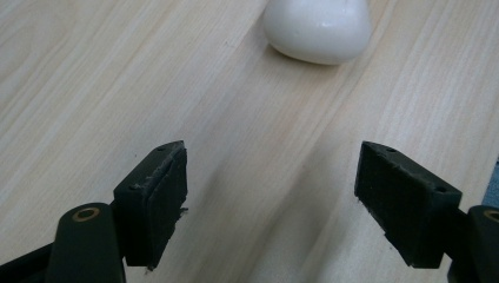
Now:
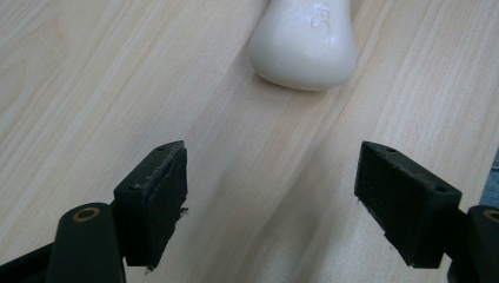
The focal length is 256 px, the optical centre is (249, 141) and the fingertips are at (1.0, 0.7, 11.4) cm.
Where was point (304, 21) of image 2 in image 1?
out of view
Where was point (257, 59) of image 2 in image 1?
[271, 28]
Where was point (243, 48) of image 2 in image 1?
[256, 23]
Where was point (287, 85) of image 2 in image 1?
[300, 57]
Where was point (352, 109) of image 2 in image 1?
[364, 86]
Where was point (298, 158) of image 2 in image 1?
[308, 133]
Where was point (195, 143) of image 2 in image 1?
[205, 113]
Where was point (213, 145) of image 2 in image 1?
[223, 116]
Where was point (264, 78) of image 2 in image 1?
[277, 50]
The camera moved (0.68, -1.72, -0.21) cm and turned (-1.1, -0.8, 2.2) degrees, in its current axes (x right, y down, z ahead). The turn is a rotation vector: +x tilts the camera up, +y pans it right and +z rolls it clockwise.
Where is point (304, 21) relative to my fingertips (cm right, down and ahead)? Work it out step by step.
Match in image 1: out of view, so can't triangulate
Depth ≈ 11.4 cm
Right of the camera = (x − centre x) × depth ÷ focal length = (304 − 249) × 11.4 ÷ 256 = 2.4 cm
Down from the camera = (y − centre y) × depth ÷ focal length = (21 − 141) × 11.4 ÷ 256 = -5.3 cm
From the fingertips = (right, down, depth) − fingertips = (2.4, -5.3, 11.4) − (1.0, 0.7, 11.4) = (1.4, -6.0, 0.0) cm
Between the fingers? no
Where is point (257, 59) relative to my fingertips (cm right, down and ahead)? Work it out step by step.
Match in image 1: (271, 28)
Lens distortion: small
Corrected for the turn = (271, 28) rotated by (1.1, 0.8, -2.2) degrees = (270, 21)
Disparity in y = 21 − 59 = -38 px
Pixels from centre = 21 − 141 = -120 px
Depth = (focal length × move down − pixels from centre × move ahead) ÷ disparity = (256 × (-1.72) − (-120) × (-0.21)) ÷ (-38) = (-440.32 − 25.2) ÷ (-38) = -465.52 ÷ (-38) = 12.3 cm
Right of the camera = (x − centre x) × depth ÷ focal length = (257 − 249) × 12.3 ÷ 256 = 0.4 cm
Down from the camera = (y − centre y) × depth ÷ focal length = (59 − 141) × 12.3 ÷ 256 = -3.9 cm
From the fingertips = (right, down, depth) − fingertips = (0.4, -3.9, 12.3) − (1.0, 0.7, 11.4) = (-0.6, -4.6, 0.9) cm
Between the fingers? no
